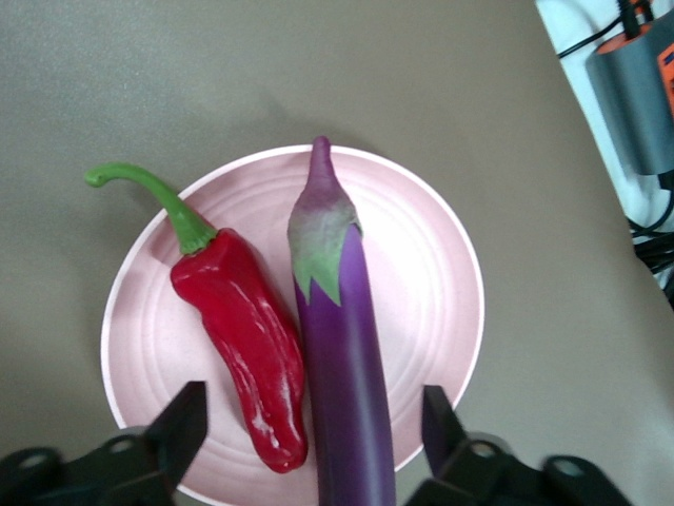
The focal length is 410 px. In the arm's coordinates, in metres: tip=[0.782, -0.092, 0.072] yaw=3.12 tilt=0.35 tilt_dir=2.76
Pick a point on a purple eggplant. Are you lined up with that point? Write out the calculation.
Purple eggplant: at (343, 348)
Spot straight below the gripper: (294, 371)
Error right in the picture ≈ 0.020 m
Error up in the picture ≈ 0.016 m
Picture right, in the arm's axes = (cos(yaw), sin(yaw)) = (cos(3.12), sin(3.12)) = (-1.000, 0.022)
Picture up, in the arm's axes = (-sin(yaw), cos(yaw)) = (-0.022, -1.000)
Move = error right · picture right + error up · picture up = 0.020 · (-1.000, 0.022) + 0.016 · (-0.022, -1.000) = (-0.020, -0.016) m
Target = tip + move = (0.782, -0.092) + (-0.020, -0.016) = (0.762, -0.108) m
Distance to move = √((-0.020)² + (-0.016)²) = 0.026 m
Lined up (within 0.02 m)? 0.026 ≥ 0.02, so no
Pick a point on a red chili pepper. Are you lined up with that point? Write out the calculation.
Red chili pepper: at (248, 336)
Spot straight below the gripper: (294, 371)
Error right in the picture ≈ -0.020 m
Error up in the picture ≈ 0.023 m
Picture right, in the arm's axes = (cos(yaw), sin(yaw)) = (cos(3.12), sin(3.12)) = (-1.000, 0.022)
Picture up, in the arm's axes = (-sin(yaw), cos(yaw)) = (-0.022, -1.000)
Move = error right · picture right + error up · picture up = -0.020 · (-1.000, 0.022) + 0.023 · (-0.022, -1.000) = (0.019, -0.023) m
Target = tip + move = (0.782, -0.092) + (0.019, -0.023) = (0.801, -0.115) m
Distance to move = √(0.019² + (-0.023)²) = 0.030 m
Lined up (within 0.02 m)? 0.030 ≥ 0.02, so no
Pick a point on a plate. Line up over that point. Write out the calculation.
Plate: at (421, 273)
Spot straight below the gripper: (294, 371)
Error right in the picture ≈ 0.085 m
Error up in the picture ≈ 0.035 m
Picture right, in the arm's axes = (cos(yaw), sin(yaw)) = (cos(3.12), sin(3.12)) = (-1.000, 0.022)
Picture up, in the arm's axes = (-sin(yaw), cos(yaw)) = (-0.022, -1.000)
Move = error right · picture right + error up · picture up = 0.085 · (-1.000, 0.022) + 0.035 · (-0.022, -1.000) = (-0.086, -0.033) m
Target = tip + move = (0.782, -0.092) + (-0.086, -0.033) = (0.696, -0.125) m
Distance to move = √((-0.086)² + (-0.033)²) = 0.092 m
Lined up to begin with (within 0.02 m)? 0.092 ≥ 0.02, so no
